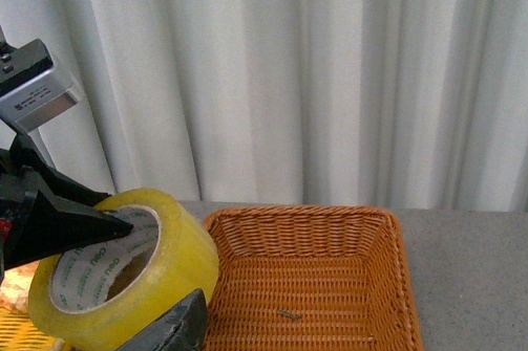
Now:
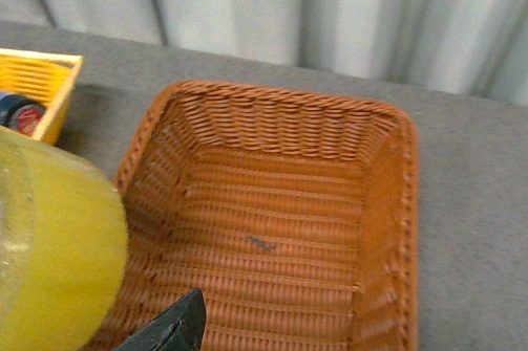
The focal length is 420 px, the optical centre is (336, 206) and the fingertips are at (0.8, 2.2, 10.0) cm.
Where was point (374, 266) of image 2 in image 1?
[382, 316]
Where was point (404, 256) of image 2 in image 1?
[404, 296]
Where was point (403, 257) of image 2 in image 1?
[403, 297]
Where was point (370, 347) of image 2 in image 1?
out of view
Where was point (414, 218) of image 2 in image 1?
[406, 271]
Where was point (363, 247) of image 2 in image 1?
[372, 310]
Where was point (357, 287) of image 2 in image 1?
[371, 337]
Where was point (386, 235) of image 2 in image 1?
[388, 289]
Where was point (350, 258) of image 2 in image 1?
[362, 318]
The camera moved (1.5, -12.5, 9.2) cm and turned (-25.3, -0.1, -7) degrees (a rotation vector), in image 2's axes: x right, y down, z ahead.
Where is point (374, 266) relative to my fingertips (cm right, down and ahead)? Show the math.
In image 1: (382, 316)
Lens distortion: small
Corrected for the turn = (382, 316) rotated by (25.3, 0.1, 7) degrees = (380, 132)
Parallax in y = 132 - 266 = -134 px
Pixels from centre = 132 - 206 = -74 px
Depth = (focal length * move down - pixels from centre * move ahead) / parallax = (420 * (-12.5) - (-74) * 9.2) / (-134) = (-5250 - (-680.8)) / (-134) = -4569.2 / (-134) = 34.1 cm
Right of the camera = (x - centre x) * depth / focal length = (374 - 336) * 34.1 / 420 = 3.1 cm
Down from the camera = (y - centre y) * depth / focal length = (266 - 206) * 34.1 / 420 = 4.9 cm
From the fingertips = (right, down, depth) - fingertips = (3.1, 4.9, 34.1) - (0.8, 2.2, 10.0) = (2.3, 2.7, 24.1) cm
Between the fingers? no
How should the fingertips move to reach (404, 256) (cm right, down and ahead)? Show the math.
In image 1: (404, 296)
Lens distortion: small
Corrected for the turn = (404, 296) rotated by (25.3, 0.1, 7) degrees = (405, 116)
Parallax in y = 116 - 256 = -140 px
Pixels from centre = 116 - 206 = -90 px
Depth = (focal length * move down - pixels from centre * move ahead) / parallax = (420 * (-12.5) - (-90) * 9.2) / (-140) = (-5250 - (-828)) / (-140) = -4422 / (-140) = 31.6 cm
Right of the camera = (x - centre x) * depth / focal length = (404 - 336) * 31.6 / 420 = 5.1 cm
Down from the camera = (y - centre y) * depth / focal length = (256 - 206) * 31.6 / 420 = 3.8 cm
From the fingertips = (right, down, depth) - fingertips = (5.1, 3.8, 31.6) - (0.8, 2.2, 10.0) = (4.3, 1.6, 21.6) cm
Between the fingers? no
